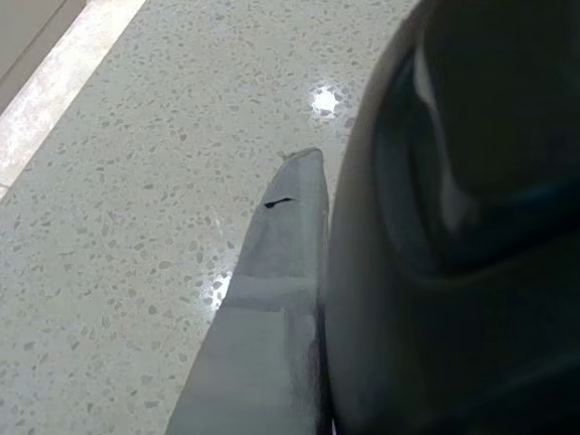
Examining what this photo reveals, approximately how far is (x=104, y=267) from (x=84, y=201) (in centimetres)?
3.9

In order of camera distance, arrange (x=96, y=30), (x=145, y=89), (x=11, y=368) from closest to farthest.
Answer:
1. (x=11, y=368)
2. (x=145, y=89)
3. (x=96, y=30)

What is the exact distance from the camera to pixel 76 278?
0.291m

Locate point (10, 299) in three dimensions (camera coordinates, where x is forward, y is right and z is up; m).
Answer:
(0.292, -0.123, -0.036)

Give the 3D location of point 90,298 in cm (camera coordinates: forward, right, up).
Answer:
(28.4, -8.6, -3.5)

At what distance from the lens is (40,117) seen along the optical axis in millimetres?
1488

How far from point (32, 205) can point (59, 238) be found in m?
0.027

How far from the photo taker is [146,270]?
285 mm

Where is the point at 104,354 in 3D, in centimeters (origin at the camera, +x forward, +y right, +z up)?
(26.9, -7.5, -5.6)

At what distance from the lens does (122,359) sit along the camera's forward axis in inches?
10.48

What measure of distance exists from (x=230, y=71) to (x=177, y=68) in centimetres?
2.9

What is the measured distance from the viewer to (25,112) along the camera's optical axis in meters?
1.509

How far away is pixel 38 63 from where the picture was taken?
1.565m

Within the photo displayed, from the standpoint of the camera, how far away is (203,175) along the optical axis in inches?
11.94

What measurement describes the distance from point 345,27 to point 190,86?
8.4 centimetres

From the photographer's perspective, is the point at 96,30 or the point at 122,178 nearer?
the point at 122,178

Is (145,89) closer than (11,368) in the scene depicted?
No

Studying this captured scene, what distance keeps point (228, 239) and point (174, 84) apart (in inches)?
3.90

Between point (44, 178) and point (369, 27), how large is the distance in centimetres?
17.8

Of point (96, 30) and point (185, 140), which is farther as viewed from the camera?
point (96, 30)

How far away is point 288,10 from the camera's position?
345 millimetres

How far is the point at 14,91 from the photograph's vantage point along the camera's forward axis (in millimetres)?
1531

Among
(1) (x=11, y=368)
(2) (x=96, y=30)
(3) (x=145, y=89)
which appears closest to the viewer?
(1) (x=11, y=368)
